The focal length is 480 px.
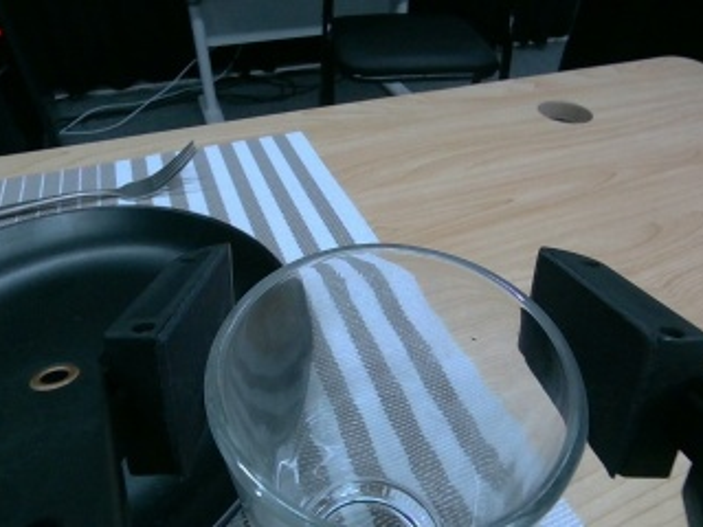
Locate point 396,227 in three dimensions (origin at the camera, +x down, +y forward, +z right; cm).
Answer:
(-2.3, 30.8, 2.9)

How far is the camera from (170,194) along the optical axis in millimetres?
330

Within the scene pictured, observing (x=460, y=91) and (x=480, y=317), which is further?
(x=460, y=91)

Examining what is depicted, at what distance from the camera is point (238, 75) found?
5.854 feet

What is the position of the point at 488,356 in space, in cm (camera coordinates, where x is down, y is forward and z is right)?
(1.9, 9.9, 2.8)

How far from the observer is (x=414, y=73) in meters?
1.008

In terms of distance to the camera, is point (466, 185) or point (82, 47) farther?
point (82, 47)

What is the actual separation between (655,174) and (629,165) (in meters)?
0.019

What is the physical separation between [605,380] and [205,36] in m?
1.644

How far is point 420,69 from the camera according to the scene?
1.005 m

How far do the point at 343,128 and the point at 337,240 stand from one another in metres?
0.153

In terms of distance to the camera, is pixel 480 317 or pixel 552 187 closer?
pixel 480 317

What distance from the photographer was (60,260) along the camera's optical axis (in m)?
0.256

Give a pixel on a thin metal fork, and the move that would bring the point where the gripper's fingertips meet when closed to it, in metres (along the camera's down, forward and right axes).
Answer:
(47, 198), offset (-0.051, 0.202, -0.213)

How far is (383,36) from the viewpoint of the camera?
1.089 m

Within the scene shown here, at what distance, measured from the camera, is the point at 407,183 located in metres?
0.348

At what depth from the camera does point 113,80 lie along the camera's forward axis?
164.8cm

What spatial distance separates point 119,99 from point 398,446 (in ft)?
6.115
